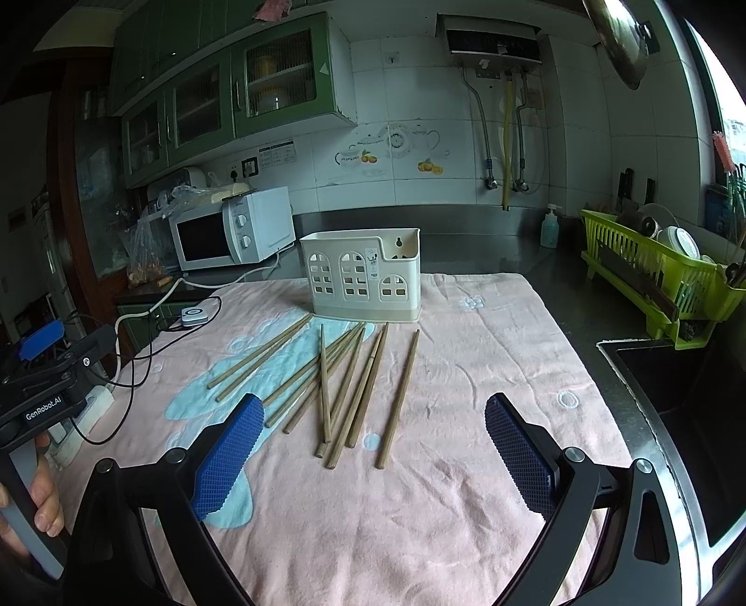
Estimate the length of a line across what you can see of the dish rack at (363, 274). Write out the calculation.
Physical size ≈ 19.0 cm
Edges: (307, 276), (419, 275)
Apparent size = √((419 - 307)² + (276 - 275)²) = 112 px
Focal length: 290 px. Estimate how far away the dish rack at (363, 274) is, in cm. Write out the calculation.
Distance = focal length · physical size / apparent size = 290 · 19.0 / 112 = 49.2 cm
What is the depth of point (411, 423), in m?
0.282
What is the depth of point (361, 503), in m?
0.207
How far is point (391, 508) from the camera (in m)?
0.200
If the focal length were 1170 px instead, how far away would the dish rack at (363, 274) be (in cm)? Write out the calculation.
Distance = focal length · physical size / apparent size = 1170 · 19.0 / 112 = 198.5 cm
